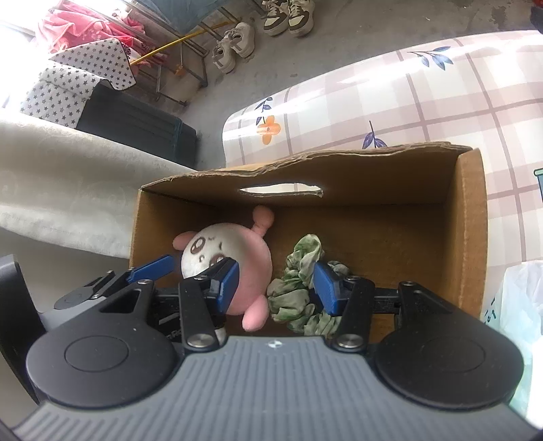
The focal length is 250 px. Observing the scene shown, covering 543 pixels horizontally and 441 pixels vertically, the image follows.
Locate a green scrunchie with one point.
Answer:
(299, 292)

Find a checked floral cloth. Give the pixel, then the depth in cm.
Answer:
(407, 95), 19.8 cm

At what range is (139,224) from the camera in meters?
0.22

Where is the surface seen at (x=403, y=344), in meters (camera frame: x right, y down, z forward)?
(0.032, 0.033, 0.051)

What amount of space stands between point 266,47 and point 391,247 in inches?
42.33

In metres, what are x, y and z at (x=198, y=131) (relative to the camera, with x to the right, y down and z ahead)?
(-0.364, -0.373, 1.100)

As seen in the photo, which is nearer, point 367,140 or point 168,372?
point 168,372

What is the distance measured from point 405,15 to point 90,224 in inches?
45.94

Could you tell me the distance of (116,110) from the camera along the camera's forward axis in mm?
726

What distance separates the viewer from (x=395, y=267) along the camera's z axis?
0.19 metres

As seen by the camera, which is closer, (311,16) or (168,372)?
(168,372)

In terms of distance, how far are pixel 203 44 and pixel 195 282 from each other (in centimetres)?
155.4

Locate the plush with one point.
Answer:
(254, 266)

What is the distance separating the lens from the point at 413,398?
0.112 ft

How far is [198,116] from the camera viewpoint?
3.700 feet

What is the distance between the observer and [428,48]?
7.35 inches

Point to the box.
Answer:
[468, 221]

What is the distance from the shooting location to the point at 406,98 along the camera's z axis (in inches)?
7.82

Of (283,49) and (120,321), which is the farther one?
(283,49)

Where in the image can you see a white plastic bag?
(519, 305)

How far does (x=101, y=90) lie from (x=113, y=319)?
95.2 cm

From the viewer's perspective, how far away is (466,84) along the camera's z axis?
15.9 cm
